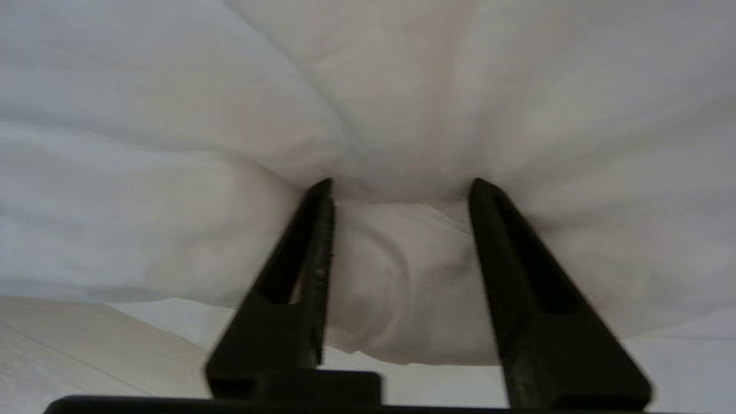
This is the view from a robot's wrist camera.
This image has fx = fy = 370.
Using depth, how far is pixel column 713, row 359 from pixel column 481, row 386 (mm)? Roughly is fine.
90
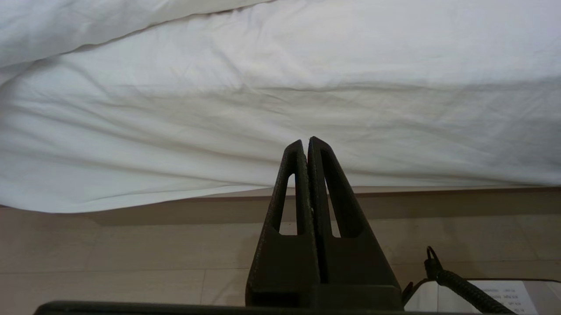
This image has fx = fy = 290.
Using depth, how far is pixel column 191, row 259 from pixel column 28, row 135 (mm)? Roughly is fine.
474
